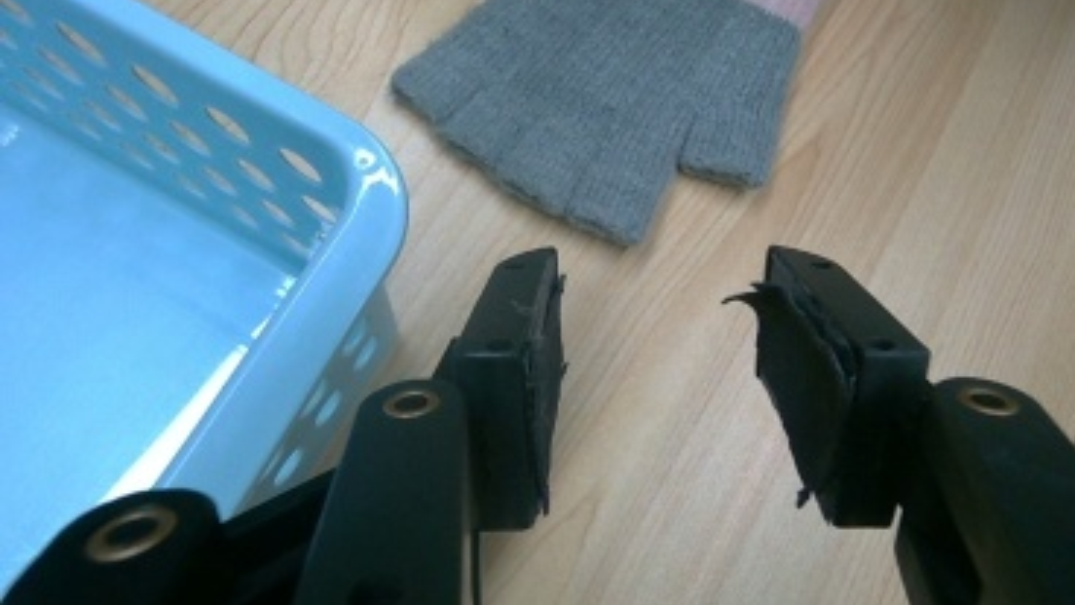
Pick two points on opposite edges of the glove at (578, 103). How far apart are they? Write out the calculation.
Real span: about 12.2 cm
Edges: (410, 103), (781, 103)
Span in the image = 781 - 410 = 371 px
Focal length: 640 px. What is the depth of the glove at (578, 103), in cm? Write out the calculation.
Depth = focal length * real span / span in the image = 640 * 12.2 / 371 = 21.0 cm
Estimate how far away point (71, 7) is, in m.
0.103
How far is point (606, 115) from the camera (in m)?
0.202
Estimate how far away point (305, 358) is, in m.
0.090
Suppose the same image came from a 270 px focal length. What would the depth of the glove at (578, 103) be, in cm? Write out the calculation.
Depth = focal length * real span / span in the image = 270 * 12.2 / 371 = 8.9 cm
